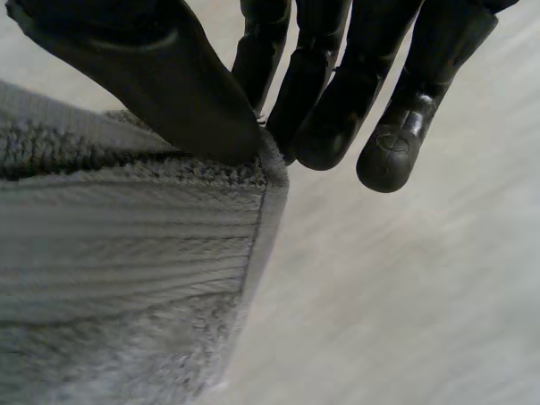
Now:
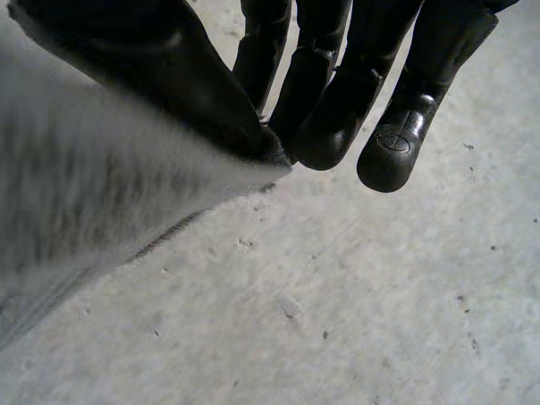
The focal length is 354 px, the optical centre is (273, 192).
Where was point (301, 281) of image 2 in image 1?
[450, 217]
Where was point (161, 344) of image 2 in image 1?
[314, 274]
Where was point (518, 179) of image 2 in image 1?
out of view
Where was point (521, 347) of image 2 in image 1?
out of view
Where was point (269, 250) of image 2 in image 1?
[413, 187]
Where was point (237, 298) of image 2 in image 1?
[383, 233]
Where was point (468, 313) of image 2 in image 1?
out of view
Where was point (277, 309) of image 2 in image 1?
[425, 245]
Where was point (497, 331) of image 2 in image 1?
out of view
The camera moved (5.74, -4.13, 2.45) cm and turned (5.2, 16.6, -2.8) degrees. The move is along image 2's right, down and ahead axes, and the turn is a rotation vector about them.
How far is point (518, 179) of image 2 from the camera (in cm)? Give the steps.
In image 1: out of view, so can't triangulate
Depth by eye ≈ 73.8 cm
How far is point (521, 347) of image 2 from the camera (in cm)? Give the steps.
In image 1: out of view, so can't triangulate
Depth by eye ≈ 62.2 cm
